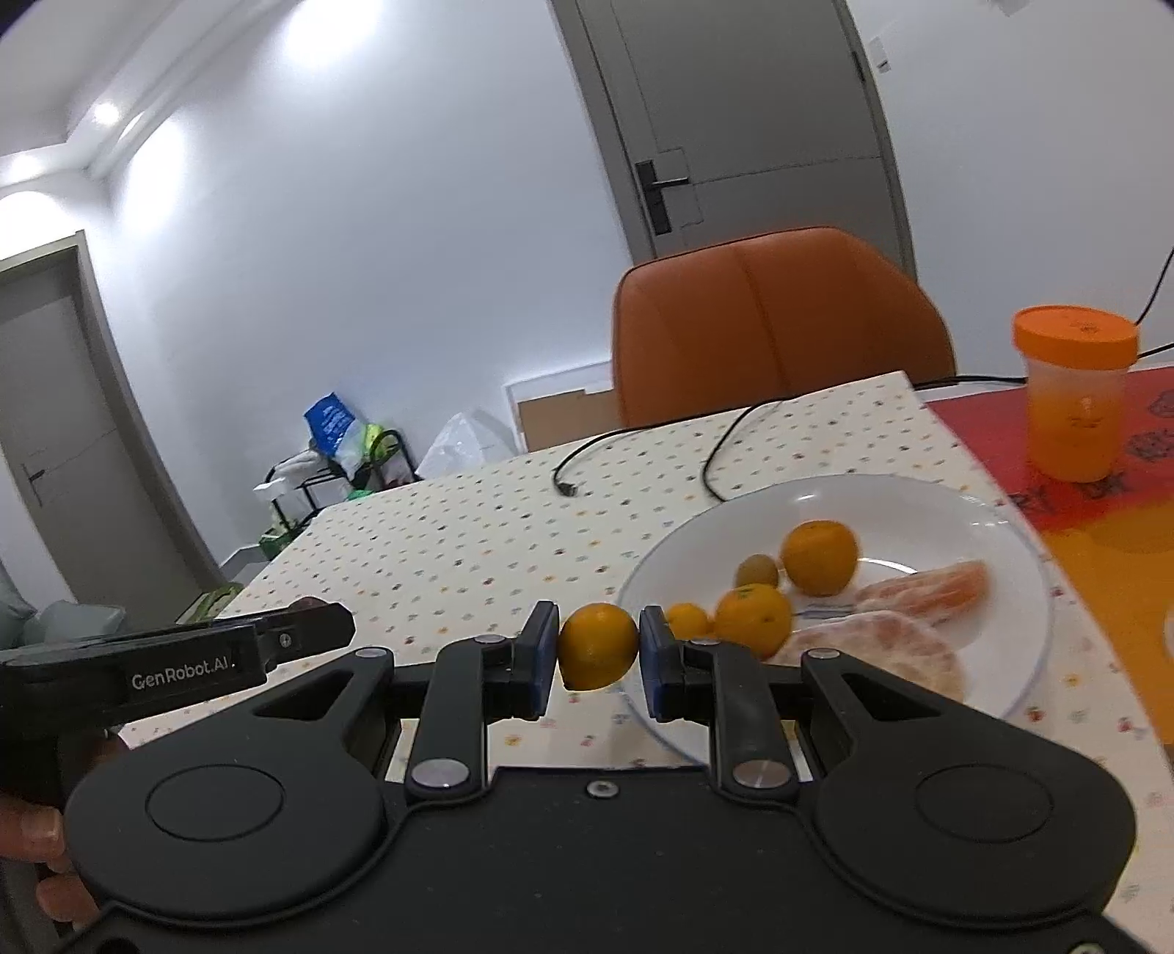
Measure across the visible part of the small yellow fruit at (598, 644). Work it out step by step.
True span ~ 2.0 cm
Opposite edges: (598, 603), (598, 688)
Span in pixels = 688 - 603 = 85 px
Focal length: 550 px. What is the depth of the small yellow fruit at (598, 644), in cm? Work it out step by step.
Distance = focal length * true span / span in pixels = 550 * 2.0 / 85 = 12.9 cm
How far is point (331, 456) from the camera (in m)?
1.827
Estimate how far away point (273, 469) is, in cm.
198.7
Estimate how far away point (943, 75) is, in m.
0.805
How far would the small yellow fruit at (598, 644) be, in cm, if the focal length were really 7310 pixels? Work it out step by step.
Distance = focal length * true span / span in pixels = 7310 * 2.0 / 85 = 172.0 cm
